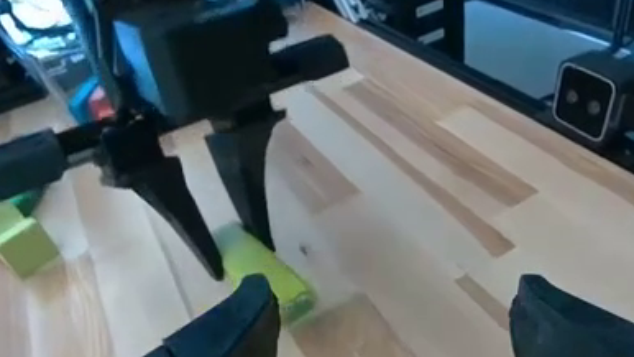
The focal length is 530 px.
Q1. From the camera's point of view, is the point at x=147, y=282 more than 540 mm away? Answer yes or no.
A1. no

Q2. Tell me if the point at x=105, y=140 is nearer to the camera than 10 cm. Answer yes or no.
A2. no

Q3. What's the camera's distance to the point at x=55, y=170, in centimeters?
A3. about 22.4 cm

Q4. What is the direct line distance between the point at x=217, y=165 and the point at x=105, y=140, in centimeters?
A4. about 7.2 cm

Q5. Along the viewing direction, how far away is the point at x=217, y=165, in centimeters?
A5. about 29.7 cm

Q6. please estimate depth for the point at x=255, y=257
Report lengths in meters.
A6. about 0.273 m

